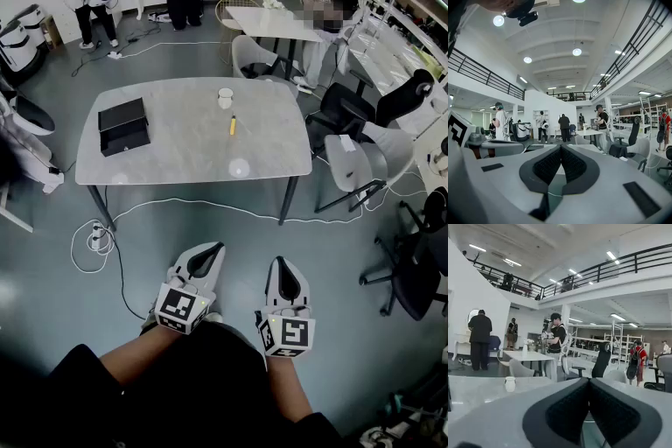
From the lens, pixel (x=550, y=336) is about 7 ft away.
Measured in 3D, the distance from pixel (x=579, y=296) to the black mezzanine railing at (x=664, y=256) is 9 ft.
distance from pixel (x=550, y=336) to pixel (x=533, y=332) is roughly 17 ft
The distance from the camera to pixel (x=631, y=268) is 8 ft.
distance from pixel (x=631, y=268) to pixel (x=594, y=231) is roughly 9 ft
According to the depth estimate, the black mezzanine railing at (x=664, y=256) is 6 ft from the camera.
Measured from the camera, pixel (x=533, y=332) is 23 ft away.
